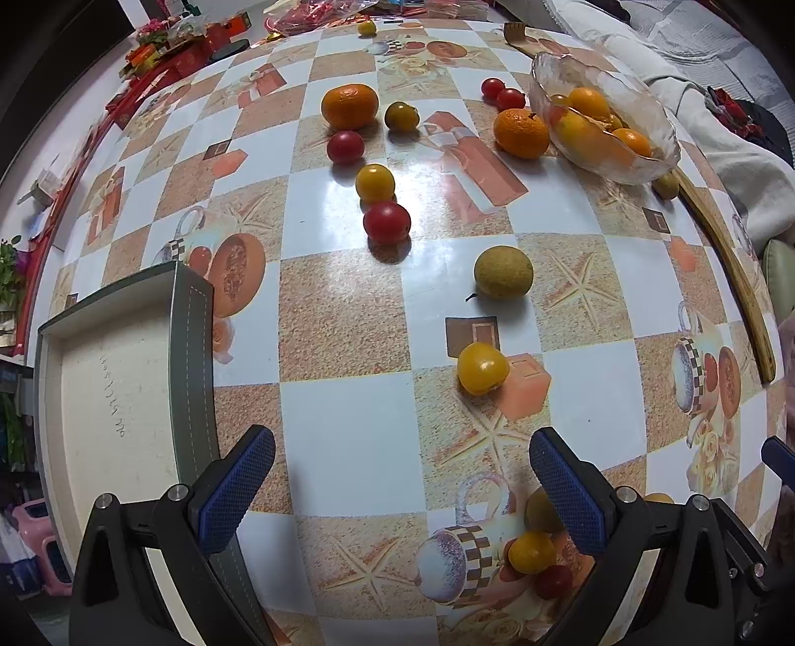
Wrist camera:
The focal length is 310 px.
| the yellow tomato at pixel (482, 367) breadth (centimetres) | 2 |
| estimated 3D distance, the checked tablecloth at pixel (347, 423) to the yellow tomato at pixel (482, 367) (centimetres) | 6 |
